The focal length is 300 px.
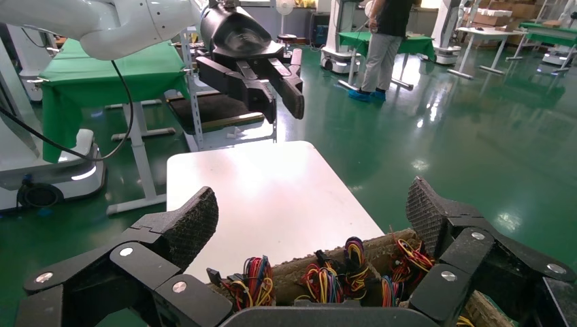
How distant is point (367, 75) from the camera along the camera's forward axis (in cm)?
339.0

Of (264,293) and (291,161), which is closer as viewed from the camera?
(264,293)

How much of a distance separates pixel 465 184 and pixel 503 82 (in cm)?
323.8

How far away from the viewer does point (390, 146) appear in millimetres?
2596

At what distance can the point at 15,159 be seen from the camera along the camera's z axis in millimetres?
1650

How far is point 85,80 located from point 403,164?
2.12 metres

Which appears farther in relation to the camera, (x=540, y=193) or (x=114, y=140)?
(x=114, y=140)

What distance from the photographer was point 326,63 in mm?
4461

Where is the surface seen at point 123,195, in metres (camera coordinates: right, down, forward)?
(-1.110, 0.188, 1.961)

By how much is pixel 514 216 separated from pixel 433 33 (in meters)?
4.64

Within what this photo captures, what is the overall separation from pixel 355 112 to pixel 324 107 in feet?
1.11

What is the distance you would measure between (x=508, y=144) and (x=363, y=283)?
304.7cm

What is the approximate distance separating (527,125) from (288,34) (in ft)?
13.56

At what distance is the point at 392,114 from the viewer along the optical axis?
3213mm

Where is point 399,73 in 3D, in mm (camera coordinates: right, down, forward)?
(1657, -1428, 4515)

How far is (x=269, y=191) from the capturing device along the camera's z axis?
0.96 meters

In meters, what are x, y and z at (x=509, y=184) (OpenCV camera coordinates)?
(1.627, 0.129, 2.188)

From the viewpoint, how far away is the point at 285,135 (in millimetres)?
2710

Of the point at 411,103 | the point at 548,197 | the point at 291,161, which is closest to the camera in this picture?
the point at 291,161

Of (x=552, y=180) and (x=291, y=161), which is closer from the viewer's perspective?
(x=291, y=161)

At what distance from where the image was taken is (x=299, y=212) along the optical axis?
2.894 feet

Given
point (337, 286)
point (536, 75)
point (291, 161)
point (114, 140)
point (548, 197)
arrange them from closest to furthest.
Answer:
point (337, 286) < point (291, 161) < point (548, 197) < point (114, 140) < point (536, 75)

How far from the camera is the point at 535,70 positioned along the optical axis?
505.2 centimetres
